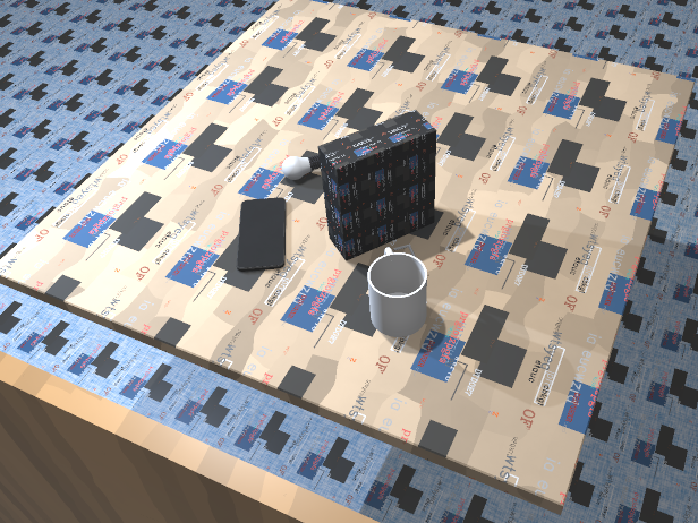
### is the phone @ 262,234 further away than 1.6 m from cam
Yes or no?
No.

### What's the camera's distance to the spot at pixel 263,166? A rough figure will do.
1.3 m.

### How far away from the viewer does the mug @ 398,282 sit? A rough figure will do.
1.1 m.

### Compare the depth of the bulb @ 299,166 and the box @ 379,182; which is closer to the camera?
The box.

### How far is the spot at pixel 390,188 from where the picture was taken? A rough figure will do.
1.1 m.

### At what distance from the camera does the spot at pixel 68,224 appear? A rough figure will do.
1.3 m.

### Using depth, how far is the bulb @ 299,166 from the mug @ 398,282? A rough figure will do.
0.3 m.

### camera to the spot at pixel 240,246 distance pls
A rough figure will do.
1.2 m.

